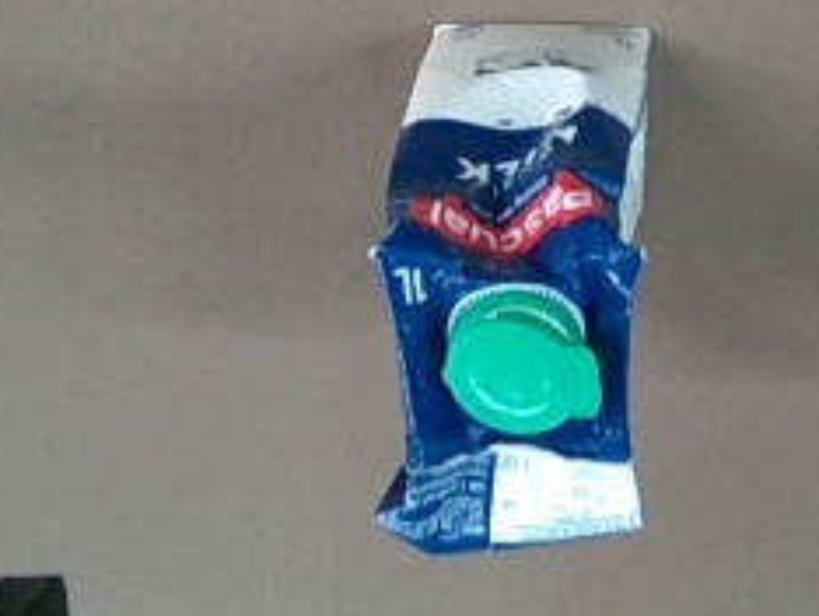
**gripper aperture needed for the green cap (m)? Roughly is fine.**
0.03 m

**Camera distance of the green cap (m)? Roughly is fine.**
0.29 m

